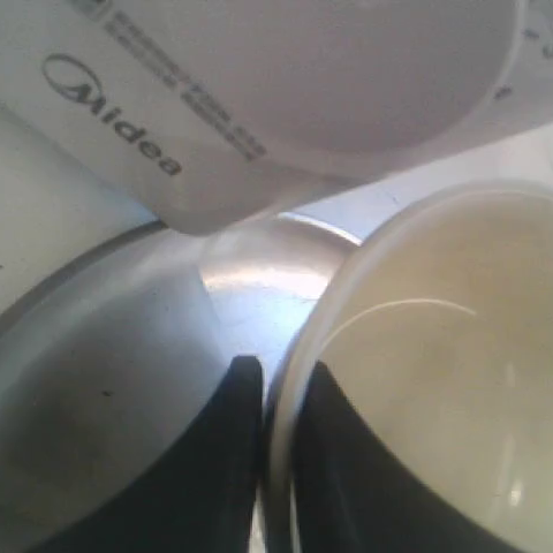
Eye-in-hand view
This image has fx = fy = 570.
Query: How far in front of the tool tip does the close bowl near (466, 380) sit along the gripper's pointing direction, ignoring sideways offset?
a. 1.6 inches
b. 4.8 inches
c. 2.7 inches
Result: a.
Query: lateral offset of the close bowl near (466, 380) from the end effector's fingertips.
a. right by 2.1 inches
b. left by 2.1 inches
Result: a.
